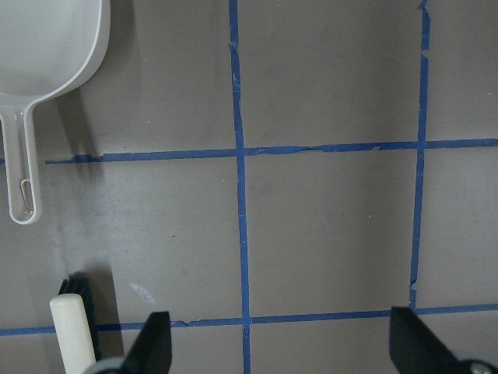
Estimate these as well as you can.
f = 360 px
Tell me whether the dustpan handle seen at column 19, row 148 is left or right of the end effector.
left
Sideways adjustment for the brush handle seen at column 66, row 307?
left by 23.8 cm
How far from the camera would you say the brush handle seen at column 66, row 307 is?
44.2 cm
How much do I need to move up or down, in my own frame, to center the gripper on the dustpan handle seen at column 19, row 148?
up by 7.3 cm
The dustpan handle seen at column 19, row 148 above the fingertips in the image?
yes
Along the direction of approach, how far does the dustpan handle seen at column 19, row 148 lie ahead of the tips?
23.7 cm
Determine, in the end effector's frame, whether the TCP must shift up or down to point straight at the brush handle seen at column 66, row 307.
down
